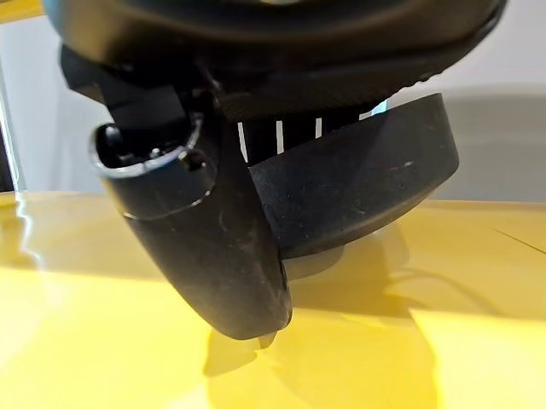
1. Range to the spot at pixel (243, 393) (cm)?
Maybe 11.8 cm.
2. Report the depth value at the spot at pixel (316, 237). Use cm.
I'd say 8.6 cm.
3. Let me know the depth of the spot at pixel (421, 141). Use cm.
The camera is 8.2 cm from the spot at pixel (421, 141).
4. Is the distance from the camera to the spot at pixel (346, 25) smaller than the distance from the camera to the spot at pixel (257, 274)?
yes
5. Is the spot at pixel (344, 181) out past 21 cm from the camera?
no
